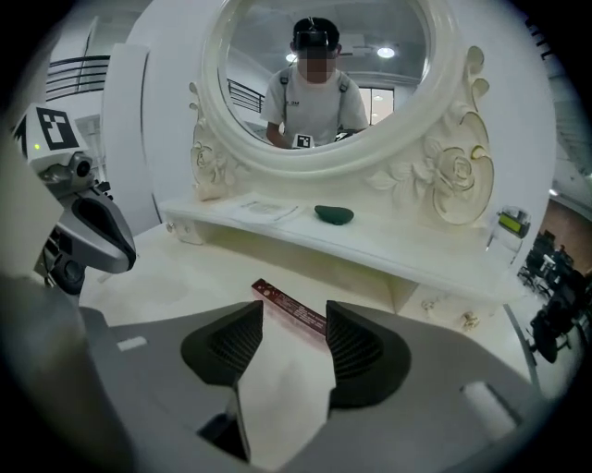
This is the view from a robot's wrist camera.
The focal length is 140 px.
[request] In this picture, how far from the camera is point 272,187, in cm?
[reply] 26.8 cm
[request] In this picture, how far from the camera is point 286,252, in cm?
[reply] 27.6 cm
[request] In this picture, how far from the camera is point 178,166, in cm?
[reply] 43.9 cm
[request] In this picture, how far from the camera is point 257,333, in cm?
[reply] 9.0 cm
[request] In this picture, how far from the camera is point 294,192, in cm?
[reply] 25.0 cm
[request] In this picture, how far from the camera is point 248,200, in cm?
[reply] 26.0 cm
